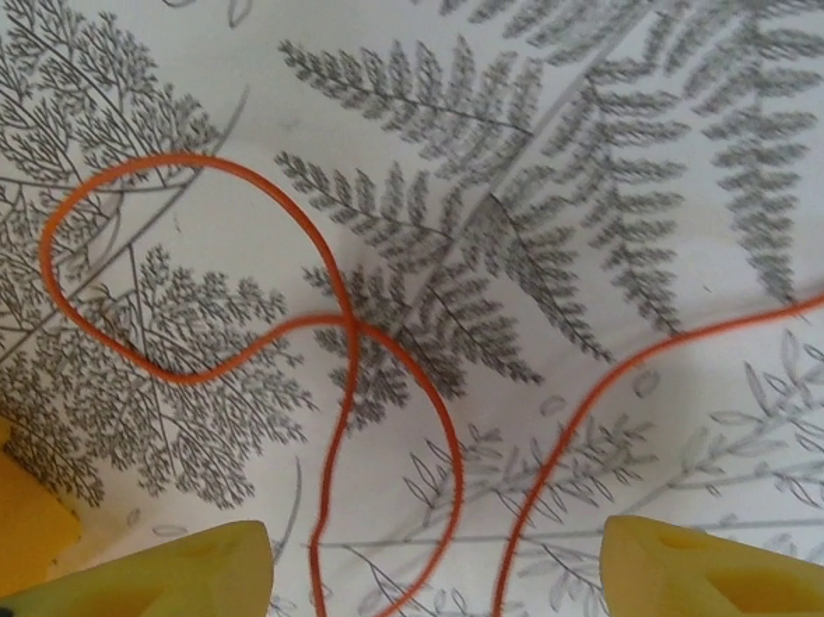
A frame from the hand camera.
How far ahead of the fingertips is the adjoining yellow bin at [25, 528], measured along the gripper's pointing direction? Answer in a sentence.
Ignoring sideways offset, the adjoining yellow bin at [25, 528] is ahead of the fingertips along the approach axis by 2.2 centimetres.
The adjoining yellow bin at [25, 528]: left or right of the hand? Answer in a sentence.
To center on the adjoining yellow bin at [25, 528], the arm must translate left.
